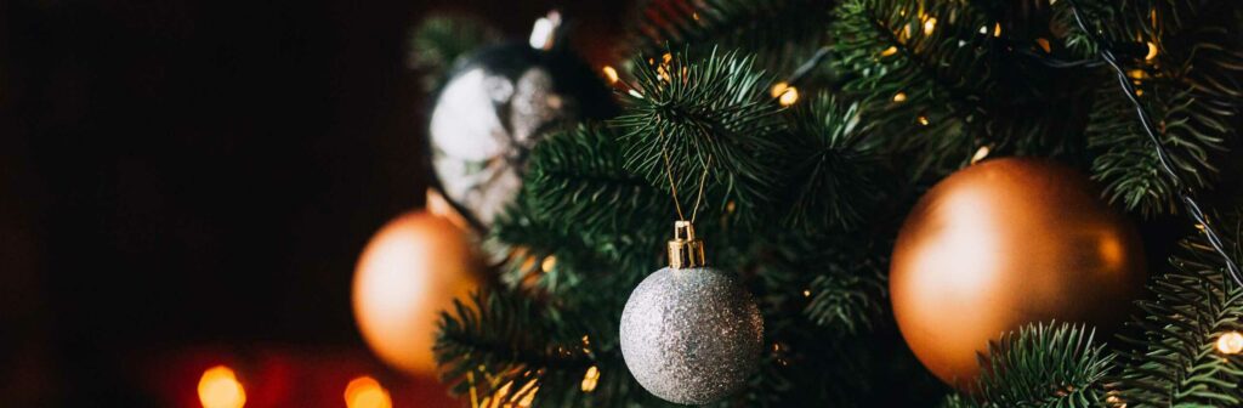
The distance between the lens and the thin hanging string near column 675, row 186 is 37.0 cm.
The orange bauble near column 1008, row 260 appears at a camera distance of 35.3 cm.
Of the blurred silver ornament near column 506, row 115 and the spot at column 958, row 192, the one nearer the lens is the spot at column 958, row 192.
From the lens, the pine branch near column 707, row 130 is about 34.8 cm away.
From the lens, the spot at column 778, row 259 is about 44.1 cm away.
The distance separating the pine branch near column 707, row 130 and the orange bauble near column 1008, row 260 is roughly 10.4 cm.
